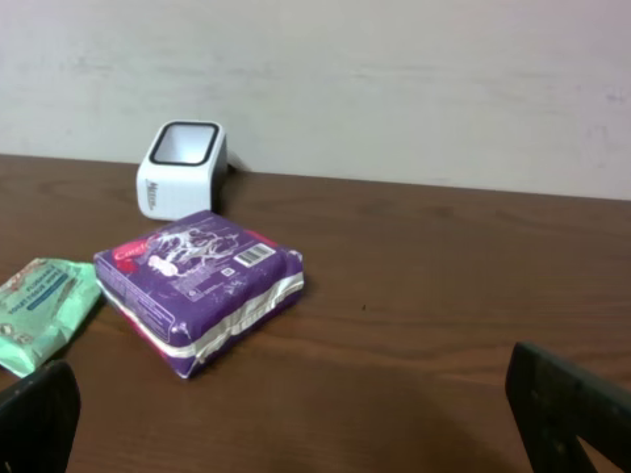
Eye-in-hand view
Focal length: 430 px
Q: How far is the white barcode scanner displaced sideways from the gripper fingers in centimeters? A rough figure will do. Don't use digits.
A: Left eleven centimetres
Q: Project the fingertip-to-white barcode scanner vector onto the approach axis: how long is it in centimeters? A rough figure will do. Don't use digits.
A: Thirty-eight centimetres
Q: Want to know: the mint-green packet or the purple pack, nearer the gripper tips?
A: The purple pack
